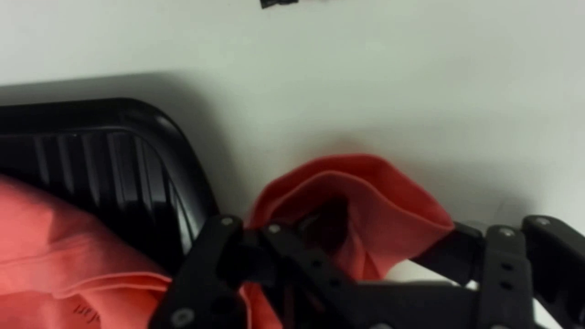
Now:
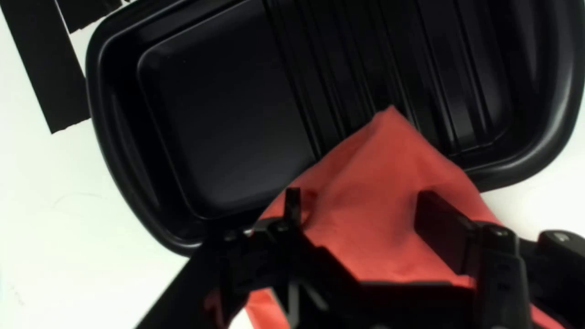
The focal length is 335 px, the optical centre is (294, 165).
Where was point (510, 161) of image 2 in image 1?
out of view
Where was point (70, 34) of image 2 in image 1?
out of view
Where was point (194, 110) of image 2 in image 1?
out of view
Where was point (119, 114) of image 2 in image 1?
out of view
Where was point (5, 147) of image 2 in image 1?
out of view
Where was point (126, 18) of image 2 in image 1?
out of view
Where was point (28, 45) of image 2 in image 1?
out of view
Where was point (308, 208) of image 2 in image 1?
moved
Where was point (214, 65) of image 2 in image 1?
out of view
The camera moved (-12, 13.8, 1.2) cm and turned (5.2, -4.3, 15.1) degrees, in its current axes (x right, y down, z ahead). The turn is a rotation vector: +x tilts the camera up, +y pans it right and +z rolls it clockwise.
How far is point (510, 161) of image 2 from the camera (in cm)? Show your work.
Match in image 1: out of view, so can't triangulate
Estimated depth ~ 15.8 cm
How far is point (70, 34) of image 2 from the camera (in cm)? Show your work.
Match in image 1: out of view, so can't triangulate
Estimated depth ~ 23.2 cm
